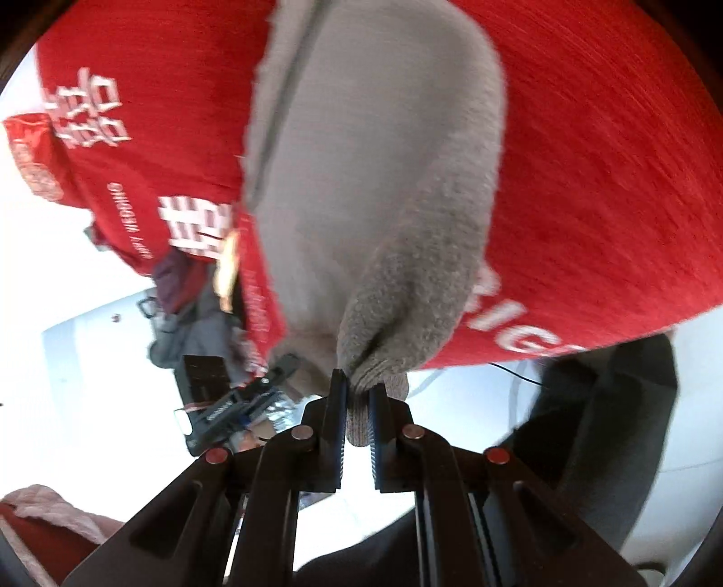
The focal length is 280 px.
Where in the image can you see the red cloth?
(610,181)

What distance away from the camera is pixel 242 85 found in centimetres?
35.7

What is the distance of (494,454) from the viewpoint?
0.214 ft

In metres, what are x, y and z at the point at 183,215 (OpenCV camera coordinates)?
(-0.528, -0.284, 0.708)

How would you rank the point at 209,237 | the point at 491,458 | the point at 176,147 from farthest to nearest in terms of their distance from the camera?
the point at 209,237 > the point at 176,147 > the point at 491,458

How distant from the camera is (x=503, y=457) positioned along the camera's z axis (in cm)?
6.4

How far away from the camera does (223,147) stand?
0.493 meters

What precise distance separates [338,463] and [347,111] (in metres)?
0.187

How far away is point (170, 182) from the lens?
0.568m

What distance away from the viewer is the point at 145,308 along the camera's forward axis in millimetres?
1523

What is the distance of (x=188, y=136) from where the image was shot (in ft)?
1.376

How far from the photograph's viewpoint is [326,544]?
2224 millimetres

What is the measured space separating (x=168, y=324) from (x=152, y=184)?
54.9cm

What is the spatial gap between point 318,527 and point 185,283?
9.416 feet

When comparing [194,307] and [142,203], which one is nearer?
[142,203]

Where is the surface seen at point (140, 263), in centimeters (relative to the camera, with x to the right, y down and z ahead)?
(-88.6, -18.3, 89.2)

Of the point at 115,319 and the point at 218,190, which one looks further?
the point at 115,319

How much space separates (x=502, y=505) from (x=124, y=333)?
11.375 ft
